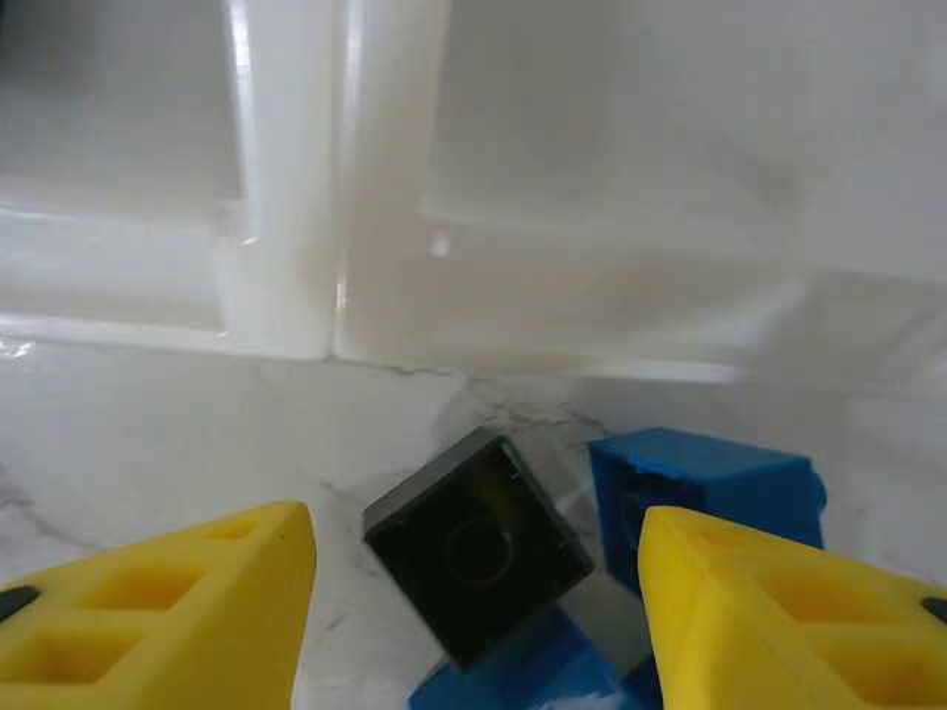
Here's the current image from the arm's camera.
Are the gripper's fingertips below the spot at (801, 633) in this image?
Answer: No
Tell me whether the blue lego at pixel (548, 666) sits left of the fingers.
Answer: No
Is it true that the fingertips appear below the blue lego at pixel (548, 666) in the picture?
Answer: No
